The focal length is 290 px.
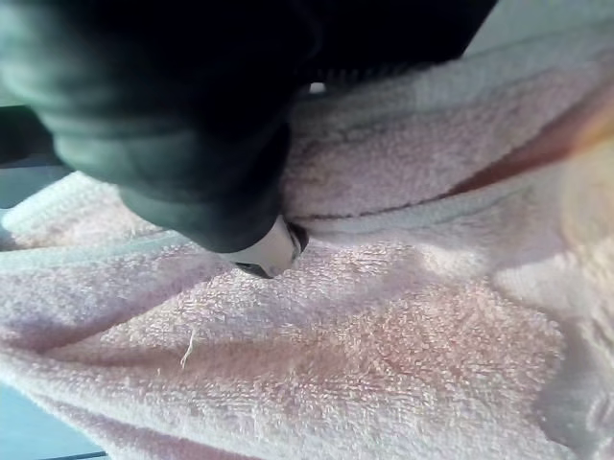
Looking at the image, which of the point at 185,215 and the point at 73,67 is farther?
the point at 185,215

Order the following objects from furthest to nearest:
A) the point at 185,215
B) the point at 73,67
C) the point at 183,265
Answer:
1. the point at 183,265
2. the point at 185,215
3. the point at 73,67

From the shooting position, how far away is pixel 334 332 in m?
0.120

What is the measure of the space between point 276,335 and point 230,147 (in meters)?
0.086

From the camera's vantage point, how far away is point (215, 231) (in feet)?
0.271

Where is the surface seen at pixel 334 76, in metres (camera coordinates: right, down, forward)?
(0.012, -0.056, 0.099)

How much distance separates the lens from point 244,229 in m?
0.085

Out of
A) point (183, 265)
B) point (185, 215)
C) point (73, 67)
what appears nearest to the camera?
point (73, 67)

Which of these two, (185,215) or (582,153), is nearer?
(185,215)

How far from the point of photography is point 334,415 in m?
0.114

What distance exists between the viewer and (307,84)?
9.7 cm

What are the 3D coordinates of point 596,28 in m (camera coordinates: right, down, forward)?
(0.121, -0.086, 0.112)

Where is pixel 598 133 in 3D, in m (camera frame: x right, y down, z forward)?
(0.134, -0.048, 0.126)

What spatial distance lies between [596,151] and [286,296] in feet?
0.503

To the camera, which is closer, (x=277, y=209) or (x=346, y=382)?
(x=277, y=209)

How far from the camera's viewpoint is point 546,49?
11.7 centimetres

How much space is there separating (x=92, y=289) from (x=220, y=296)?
5.0 centimetres

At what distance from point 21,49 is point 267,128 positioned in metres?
0.042

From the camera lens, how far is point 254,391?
0.379ft

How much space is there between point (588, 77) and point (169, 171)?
0.553 ft

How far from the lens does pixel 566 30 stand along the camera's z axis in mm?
117

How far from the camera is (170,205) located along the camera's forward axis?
0.073m
